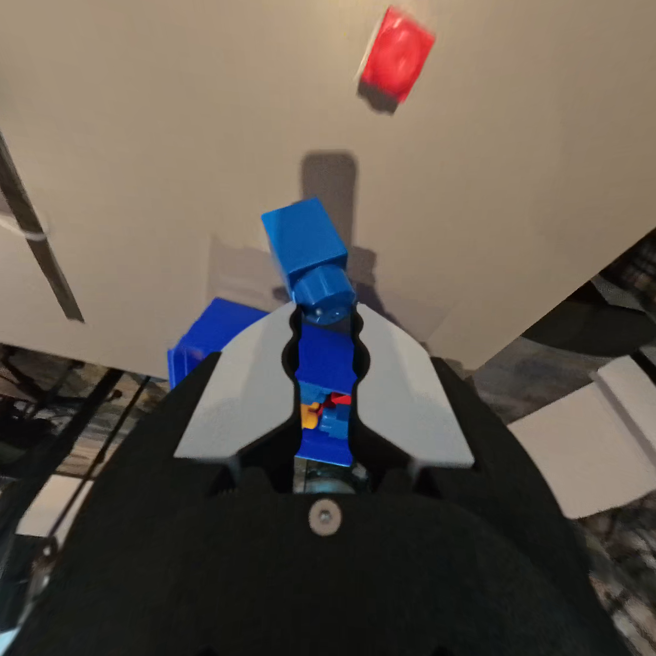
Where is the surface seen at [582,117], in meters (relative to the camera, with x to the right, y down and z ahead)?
(0.188, -0.155, 0.204)

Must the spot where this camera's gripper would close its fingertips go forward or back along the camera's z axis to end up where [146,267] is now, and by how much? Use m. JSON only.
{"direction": "forward", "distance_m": 0.184}

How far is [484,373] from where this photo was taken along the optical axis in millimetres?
1609

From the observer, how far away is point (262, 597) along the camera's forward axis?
41 millimetres

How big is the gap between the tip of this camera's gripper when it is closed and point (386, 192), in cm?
16.5

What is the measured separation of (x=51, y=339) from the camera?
1.444ft

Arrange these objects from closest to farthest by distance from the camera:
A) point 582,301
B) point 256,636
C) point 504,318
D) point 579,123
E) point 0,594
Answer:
1. point 256,636
2. point 579,123
3. point 504,318
4. point 582,301
5. point 0,594

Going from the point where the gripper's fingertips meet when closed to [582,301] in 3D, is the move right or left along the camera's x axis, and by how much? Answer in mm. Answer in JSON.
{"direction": "right", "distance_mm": 352}

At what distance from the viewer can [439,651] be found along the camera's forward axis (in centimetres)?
3.7

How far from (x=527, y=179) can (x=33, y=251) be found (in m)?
0.523

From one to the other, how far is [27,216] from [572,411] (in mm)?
2366

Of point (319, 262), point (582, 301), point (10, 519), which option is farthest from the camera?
point (10, 519)

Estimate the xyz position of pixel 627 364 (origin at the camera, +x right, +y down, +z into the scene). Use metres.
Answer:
(1.573, 0.191, 1.447)

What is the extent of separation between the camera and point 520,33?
176 millimetres

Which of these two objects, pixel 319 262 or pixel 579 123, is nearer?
pixel 319 262

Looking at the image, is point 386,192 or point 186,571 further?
point 386,192

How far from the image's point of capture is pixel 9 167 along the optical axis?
0.258 meters

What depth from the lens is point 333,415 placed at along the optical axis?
1.445 ft

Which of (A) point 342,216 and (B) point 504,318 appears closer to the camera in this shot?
(A) point 342,216

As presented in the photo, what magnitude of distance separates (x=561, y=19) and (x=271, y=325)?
0.262 metres

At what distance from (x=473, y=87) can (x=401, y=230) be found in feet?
0.366

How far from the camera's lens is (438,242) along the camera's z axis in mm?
281

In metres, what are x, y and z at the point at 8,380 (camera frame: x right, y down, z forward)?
(-2.290, 0.376, 1.974)

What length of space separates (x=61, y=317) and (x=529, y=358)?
72.98 inches

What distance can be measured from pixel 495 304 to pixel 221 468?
35.6 cm

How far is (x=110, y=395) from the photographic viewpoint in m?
2.053

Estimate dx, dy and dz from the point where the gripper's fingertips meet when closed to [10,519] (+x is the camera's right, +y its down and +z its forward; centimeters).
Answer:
(-81.9, 50.5, 56.8)
